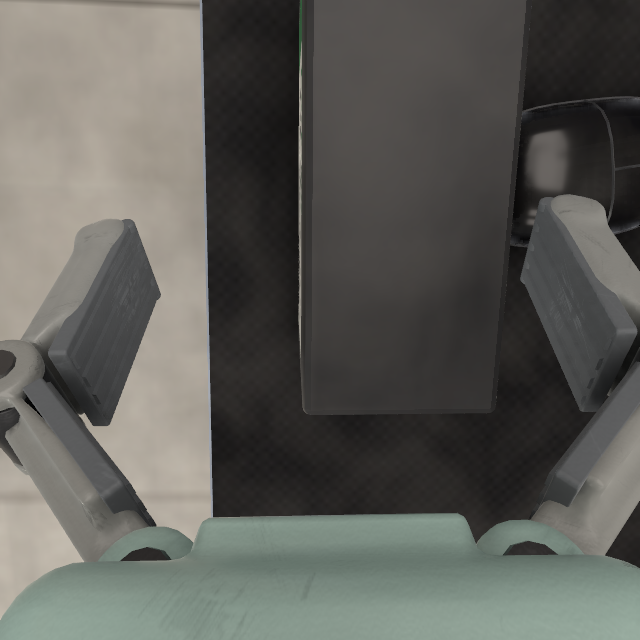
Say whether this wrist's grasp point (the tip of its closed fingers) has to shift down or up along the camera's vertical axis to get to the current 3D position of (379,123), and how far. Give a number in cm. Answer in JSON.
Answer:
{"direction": "up", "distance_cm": 3.9}

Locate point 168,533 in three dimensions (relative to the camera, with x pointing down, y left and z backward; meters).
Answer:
(0.028, 0.020, -0.071)

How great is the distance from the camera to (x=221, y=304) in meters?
0.26

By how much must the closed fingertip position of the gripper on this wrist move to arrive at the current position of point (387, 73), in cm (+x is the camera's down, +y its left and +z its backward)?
(-5.2, -1.5, -1.7)

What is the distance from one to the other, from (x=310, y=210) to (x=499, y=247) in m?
0.06

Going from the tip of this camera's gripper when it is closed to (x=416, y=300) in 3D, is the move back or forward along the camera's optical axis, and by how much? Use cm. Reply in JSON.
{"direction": "forward", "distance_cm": 3.3}

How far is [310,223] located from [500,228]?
0.191 ft

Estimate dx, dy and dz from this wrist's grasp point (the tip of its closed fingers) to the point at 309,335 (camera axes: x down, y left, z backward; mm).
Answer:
(23, 7, -34)

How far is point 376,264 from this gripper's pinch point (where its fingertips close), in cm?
3.2

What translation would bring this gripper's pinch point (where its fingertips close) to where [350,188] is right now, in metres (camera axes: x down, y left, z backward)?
(-0.021, -0.005, -0.024)

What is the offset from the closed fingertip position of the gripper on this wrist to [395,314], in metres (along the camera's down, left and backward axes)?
(0.016, -0.020, -0.033)

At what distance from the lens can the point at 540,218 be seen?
0.12 metres

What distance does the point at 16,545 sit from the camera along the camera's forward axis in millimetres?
1087

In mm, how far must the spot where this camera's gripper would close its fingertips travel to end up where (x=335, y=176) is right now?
33

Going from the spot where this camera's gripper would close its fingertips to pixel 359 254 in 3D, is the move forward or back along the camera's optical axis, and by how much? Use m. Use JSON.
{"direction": "forward", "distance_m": 0.029}

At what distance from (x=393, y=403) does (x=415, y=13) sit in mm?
116

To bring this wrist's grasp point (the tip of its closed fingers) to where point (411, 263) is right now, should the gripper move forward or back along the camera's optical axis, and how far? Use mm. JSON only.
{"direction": "forward", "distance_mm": 30}

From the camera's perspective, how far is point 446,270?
0.545 feet

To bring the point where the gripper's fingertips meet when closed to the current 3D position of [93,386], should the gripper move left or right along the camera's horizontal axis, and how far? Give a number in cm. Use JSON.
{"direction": "left", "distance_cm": 5.0}

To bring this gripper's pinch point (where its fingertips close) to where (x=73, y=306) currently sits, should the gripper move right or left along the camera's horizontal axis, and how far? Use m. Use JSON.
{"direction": "left", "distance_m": 0.053}
